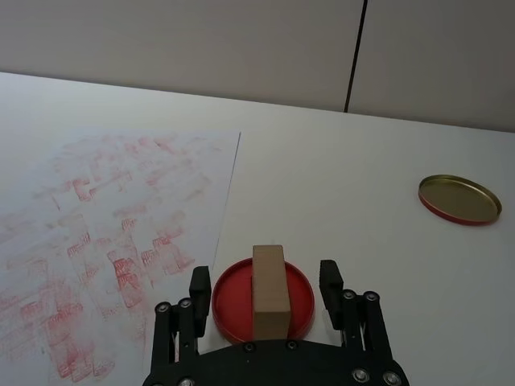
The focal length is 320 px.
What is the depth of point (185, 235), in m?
0.25
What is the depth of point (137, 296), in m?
0.20
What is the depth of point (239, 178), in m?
0.31
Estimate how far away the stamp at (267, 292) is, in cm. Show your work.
True span ≈ 1.7 cm
Edges: (253, 293), (288, 292)
Span in pixels = √((288 − 253)² + (293 − 292)²) = 35 px
Depth = focal length × true span / span in pixels = 320 × 1.7 / 35 = 15.5 cm
